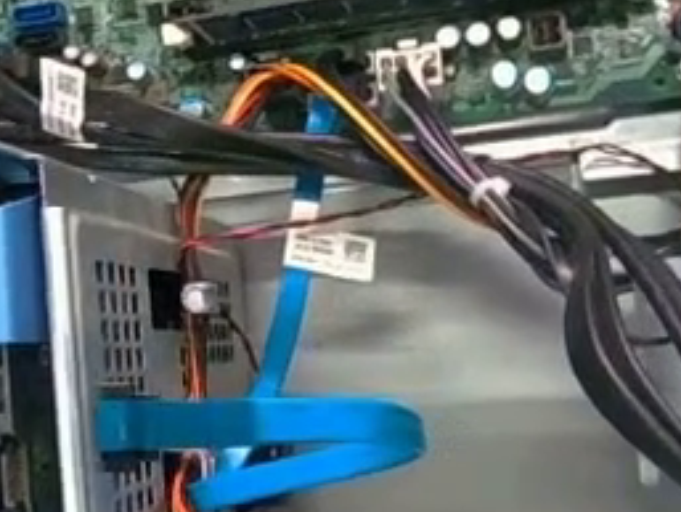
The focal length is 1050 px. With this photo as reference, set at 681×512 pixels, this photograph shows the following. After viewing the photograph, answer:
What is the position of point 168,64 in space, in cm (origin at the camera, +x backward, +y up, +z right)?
(-34.7, 6.3, -5.7)

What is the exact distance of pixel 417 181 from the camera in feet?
0.91

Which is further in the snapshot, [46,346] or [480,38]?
[480,38]

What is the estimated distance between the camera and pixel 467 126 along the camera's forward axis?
0.33m

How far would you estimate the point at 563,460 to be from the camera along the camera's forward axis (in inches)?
13.15

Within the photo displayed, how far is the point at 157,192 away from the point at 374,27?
0.278ft

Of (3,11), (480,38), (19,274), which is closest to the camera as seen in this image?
(19,274)

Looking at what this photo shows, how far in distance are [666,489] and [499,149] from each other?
0.12 metres

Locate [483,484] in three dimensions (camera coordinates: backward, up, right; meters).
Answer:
(-0.338, -0.073, 0.045)

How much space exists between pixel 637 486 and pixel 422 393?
0.07 m

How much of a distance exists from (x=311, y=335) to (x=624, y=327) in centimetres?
14.4

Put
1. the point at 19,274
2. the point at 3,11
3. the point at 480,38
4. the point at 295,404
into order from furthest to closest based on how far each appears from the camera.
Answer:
the point at 3,11 > the point at 480,38 > the point at 19,274 > the point at 295,404

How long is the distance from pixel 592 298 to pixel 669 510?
5.05 inches

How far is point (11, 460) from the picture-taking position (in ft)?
0.67

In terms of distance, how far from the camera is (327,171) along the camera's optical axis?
28.2 centimetres

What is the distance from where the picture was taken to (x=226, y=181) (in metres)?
0.32

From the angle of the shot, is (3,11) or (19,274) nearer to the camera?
(19,274)

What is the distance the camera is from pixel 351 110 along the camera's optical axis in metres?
0.28

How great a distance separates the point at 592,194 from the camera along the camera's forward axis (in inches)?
13.16

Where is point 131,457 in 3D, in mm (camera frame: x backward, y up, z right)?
(-232, -45, -47)

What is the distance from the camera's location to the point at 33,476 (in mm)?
207

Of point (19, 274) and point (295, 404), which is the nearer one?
point (295, 404)

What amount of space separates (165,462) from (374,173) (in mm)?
94
